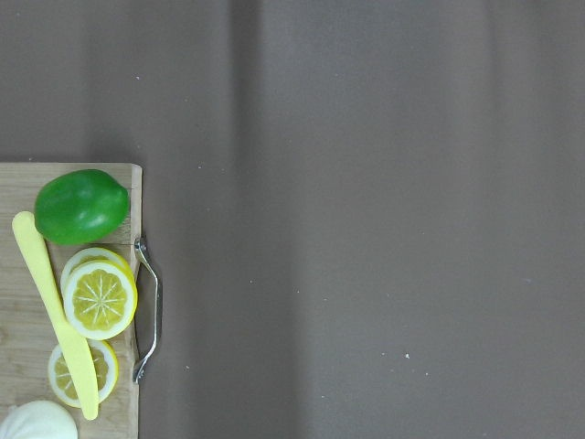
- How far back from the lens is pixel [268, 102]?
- Approx. 34.1 cm.
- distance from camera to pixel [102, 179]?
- Approx. 30.3 cm.
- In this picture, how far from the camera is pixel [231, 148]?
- Approx. 34.4 cm.
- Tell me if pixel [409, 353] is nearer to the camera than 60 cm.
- Yes.
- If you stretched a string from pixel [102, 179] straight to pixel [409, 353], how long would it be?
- Approx. 26.4 cm.
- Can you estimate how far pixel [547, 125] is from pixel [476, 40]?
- Approx. 8.4 cm.
